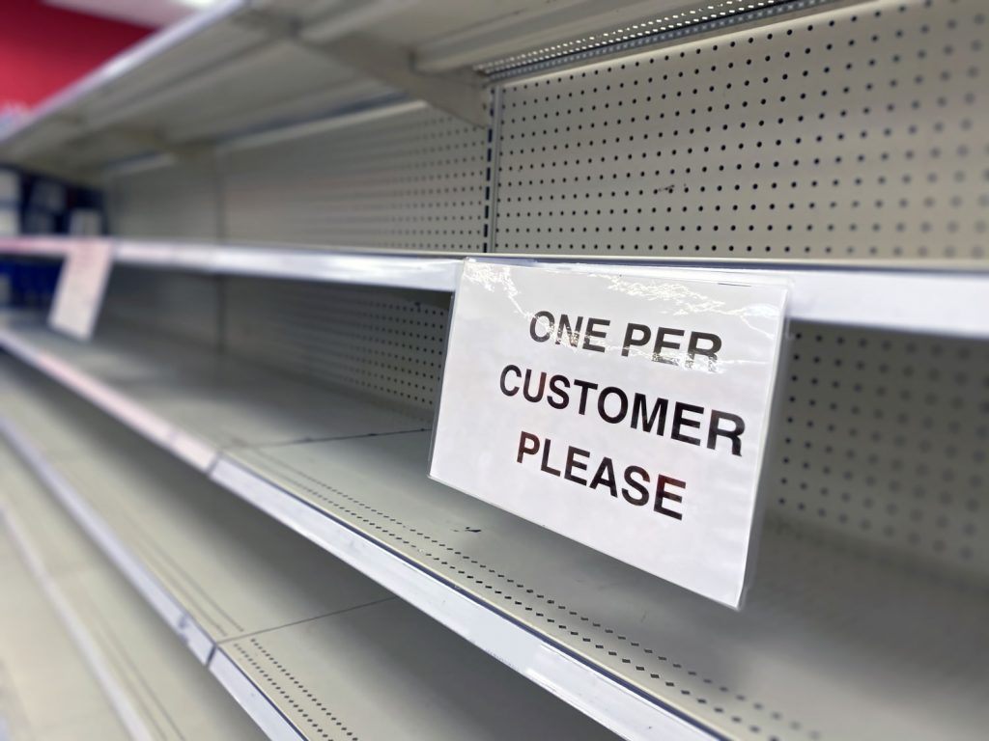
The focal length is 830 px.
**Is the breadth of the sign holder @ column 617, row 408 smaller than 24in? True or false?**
true

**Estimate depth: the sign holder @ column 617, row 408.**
approx. 24.8in

